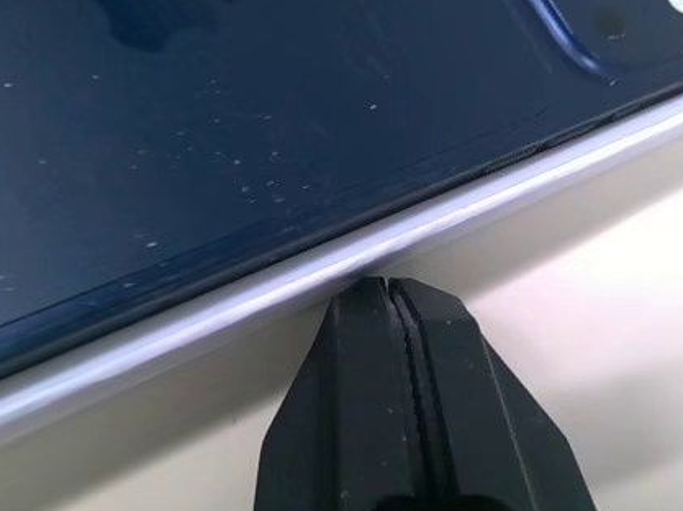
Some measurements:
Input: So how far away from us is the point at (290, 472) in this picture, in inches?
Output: That's 2.4 inches.
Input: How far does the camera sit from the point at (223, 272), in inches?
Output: I'd estimate 3.1 inches.
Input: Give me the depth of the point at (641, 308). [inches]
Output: It's 4.9 inches away.
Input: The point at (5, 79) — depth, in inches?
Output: The depth is 3.1 inches.
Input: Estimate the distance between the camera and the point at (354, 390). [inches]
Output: About 2.6 inches.
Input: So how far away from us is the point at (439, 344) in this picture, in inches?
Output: Maybe 2.8 inches.
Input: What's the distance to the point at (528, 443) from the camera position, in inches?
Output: Somewhere near 2.5 inches.
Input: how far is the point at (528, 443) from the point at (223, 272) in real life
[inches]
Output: Around 1.5 inches.
